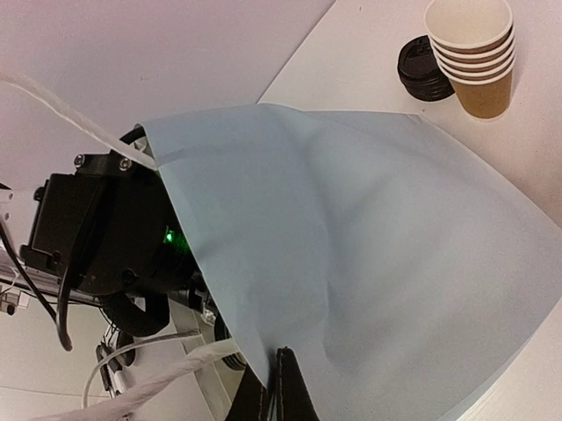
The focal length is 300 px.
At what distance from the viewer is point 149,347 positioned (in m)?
0.58

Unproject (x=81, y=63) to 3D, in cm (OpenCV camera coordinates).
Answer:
(-31.8, -24.3, 38.6)

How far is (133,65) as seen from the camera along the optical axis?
1.439 feet

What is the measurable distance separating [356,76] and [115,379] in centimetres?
85.5

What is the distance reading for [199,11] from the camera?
445mm

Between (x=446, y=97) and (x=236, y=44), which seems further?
(x=236, y=44)

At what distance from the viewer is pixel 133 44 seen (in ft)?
1.37

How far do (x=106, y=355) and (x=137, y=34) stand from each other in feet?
2.58

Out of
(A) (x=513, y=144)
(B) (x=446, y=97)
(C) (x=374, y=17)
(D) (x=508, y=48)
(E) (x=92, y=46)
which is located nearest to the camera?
(D) (x=508, y=48)

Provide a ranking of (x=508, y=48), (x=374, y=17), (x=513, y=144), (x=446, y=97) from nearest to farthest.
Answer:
1. (x=508, y=48)
2. (x=513, y=144)
3. (x=446, y=97)
4. (x=374, y=17)

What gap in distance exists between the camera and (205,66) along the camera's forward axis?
509mm

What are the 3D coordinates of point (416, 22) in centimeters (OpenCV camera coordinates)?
(23.6, -31.4, 39.6)

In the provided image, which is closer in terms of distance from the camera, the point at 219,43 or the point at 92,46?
the point at 92,46

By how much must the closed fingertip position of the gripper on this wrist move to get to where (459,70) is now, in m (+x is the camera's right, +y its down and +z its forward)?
(0.175, -0.185, 0.133)

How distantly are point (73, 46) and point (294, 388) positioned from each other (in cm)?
54.1

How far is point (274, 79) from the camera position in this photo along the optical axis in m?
0.60

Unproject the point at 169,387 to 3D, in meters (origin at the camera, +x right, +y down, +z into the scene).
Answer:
(-0.211, 0.352, 0.508)

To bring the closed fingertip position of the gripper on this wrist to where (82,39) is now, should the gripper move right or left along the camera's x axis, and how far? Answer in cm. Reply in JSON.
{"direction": "left", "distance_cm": 31.1}

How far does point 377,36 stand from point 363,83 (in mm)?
109

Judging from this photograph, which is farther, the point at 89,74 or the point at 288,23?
the point at 288,23

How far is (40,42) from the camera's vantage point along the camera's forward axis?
0.33 m

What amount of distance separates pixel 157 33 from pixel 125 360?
2.293ft

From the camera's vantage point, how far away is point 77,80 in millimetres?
397

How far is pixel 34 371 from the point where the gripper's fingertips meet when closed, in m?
1.56

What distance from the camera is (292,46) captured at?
576 millimetres

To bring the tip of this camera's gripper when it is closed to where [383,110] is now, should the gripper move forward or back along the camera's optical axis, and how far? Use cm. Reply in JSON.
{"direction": "forward", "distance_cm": 30.3}

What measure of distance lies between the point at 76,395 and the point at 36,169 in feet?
4.79
